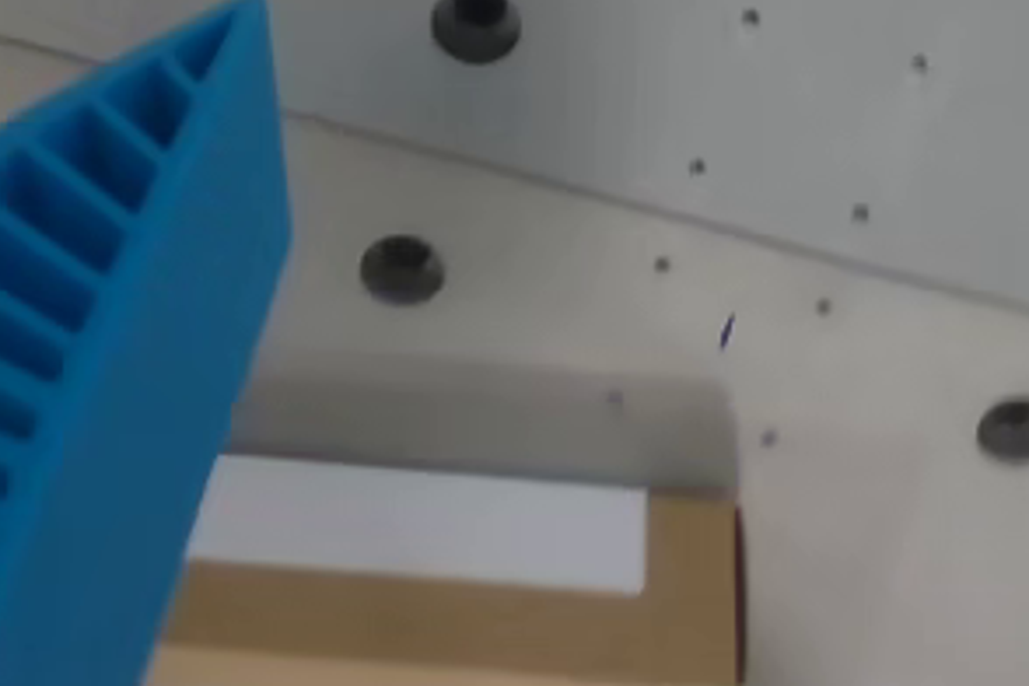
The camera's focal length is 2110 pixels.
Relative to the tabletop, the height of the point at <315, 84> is 0.000 m.
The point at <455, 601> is 0.044 m above the tabletop.
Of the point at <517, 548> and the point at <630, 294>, the point at <630, 294> is lower.
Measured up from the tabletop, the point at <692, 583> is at 0.033 m.
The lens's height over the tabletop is 0.384 m.
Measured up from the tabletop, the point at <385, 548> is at 0.030 m.
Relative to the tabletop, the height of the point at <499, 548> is 0.027 m.
